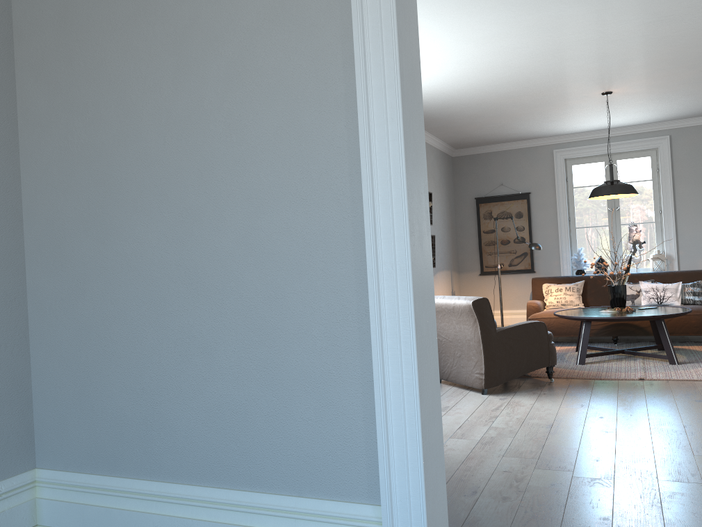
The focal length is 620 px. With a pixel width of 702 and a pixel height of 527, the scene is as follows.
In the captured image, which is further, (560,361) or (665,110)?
(665,110)

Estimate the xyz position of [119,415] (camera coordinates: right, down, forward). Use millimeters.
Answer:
(-878, 575, 2339)

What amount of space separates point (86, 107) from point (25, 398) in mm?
1192

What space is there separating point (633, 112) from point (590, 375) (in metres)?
3.55

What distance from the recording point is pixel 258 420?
2.09 metres

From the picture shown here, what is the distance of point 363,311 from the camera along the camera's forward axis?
75.8 inches

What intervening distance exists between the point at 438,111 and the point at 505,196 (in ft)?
8.30

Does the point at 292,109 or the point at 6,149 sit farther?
the point at 6,149

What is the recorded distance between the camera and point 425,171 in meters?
2.04

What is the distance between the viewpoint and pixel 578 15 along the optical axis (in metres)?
4.24

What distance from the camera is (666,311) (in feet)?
19.9

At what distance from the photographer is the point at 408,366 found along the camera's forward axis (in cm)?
185

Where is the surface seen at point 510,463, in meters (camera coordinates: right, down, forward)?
(0.85, 1.07, 3.30)

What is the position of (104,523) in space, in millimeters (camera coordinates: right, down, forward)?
(-925, 975, 2321)

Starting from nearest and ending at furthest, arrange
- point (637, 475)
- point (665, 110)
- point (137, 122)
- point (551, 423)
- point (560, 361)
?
1. point (137, 122)
2. point (637, 475)
3. point (551, 423)
4. point (560, 361)
5. point (665, 110)

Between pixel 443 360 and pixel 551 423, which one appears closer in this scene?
pixel 551 423

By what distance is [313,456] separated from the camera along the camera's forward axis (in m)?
2.00

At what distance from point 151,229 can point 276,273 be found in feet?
1.80

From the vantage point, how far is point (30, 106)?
8.22 feet

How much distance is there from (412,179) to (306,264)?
438 millimetres

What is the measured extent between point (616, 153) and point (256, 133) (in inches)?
292

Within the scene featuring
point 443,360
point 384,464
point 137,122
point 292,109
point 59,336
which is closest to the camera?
point 384,464

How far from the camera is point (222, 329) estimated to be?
2143mm
